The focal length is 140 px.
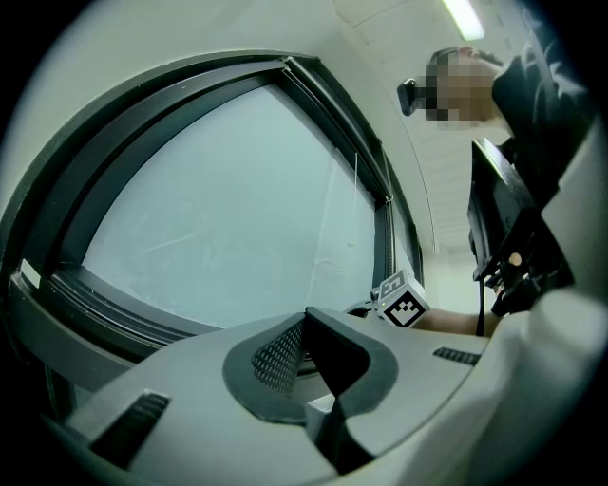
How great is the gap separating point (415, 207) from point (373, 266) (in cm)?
183.4

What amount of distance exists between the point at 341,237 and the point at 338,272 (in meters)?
0.118

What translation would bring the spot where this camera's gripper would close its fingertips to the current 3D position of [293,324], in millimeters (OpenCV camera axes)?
(-16, 1, -22)

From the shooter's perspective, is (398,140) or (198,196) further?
(398,140)

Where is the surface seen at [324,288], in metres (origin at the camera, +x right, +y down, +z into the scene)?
(0.051, 0.119, 0.367)

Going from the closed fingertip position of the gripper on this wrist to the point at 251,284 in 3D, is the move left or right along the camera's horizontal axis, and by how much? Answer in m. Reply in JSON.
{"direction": "left", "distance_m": 0.102}

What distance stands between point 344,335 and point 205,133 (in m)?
0.369

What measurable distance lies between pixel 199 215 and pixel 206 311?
14.8 cm

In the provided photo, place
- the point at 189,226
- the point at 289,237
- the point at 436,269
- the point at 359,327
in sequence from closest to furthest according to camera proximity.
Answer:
the point at 359,327 → the point at 189,226 → the point at 289,237 → the point at 436,269

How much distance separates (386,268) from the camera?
0.586 metres

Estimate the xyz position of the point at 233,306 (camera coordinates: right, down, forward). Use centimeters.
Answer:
(-11.7, 10.3, 20.7)

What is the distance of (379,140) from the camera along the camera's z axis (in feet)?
3.865

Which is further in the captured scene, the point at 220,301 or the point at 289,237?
the point at 289,237

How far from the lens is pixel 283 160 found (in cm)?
34.1

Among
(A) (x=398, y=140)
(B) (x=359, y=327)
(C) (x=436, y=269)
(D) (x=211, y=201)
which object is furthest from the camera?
(C) (x=436, y=269)

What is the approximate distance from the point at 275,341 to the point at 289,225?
26.8cm

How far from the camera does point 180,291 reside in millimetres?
158

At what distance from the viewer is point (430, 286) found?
2.123m

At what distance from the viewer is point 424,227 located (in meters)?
2.028

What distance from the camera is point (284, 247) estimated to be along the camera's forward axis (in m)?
0.300

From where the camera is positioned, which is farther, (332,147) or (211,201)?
(332,147)

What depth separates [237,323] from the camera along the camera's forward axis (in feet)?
0.673

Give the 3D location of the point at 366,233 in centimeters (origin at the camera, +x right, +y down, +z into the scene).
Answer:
(27.8, -4.6, 62.3)

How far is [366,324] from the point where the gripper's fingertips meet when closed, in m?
0.043

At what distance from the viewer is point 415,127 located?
3.134 feet

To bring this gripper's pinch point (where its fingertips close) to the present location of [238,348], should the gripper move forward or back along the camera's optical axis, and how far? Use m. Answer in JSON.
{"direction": "back", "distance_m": 0.054}

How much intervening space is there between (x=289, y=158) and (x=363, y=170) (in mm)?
428
